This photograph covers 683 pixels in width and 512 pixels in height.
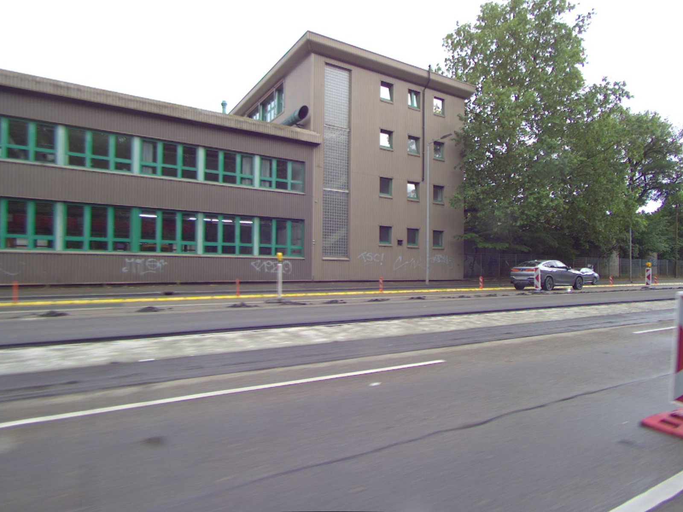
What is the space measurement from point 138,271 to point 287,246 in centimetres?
947

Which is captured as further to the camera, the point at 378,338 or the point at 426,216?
the point at 426,216

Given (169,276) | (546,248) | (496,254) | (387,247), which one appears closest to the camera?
(169,276)

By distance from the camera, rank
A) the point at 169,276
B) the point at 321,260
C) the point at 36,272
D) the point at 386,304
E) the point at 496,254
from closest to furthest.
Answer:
the point at 386,304
the point at 36,272
the point at 169,276
the point at 321,260
the point at 496,254

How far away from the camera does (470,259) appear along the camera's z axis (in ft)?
143

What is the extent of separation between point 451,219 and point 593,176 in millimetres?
13522

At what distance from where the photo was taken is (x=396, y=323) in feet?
33.2

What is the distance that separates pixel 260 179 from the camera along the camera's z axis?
27894 mm

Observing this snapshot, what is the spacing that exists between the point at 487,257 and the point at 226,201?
31302 mm

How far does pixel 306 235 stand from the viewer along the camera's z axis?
96.3ft

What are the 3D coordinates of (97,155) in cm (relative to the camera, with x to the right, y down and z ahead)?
(-1332, -529, 2279)

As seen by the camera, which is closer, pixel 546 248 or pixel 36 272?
pixel 36 272

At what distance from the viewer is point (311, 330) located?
9.04m

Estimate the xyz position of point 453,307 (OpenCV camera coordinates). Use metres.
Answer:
(3.36, 1.49, 12.70)

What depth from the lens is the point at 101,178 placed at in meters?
22.7

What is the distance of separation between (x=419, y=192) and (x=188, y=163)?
60.0 ft

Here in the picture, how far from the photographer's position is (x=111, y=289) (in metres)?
20.5

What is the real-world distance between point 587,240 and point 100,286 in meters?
51.6

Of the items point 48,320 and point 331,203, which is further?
point 331,203

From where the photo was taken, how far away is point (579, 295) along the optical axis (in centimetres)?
1738

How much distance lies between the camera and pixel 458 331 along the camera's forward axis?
9221 millimetres

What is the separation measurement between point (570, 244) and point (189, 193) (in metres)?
40.1

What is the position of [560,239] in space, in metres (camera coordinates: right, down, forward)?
(23.68, -1.70, 45.93)
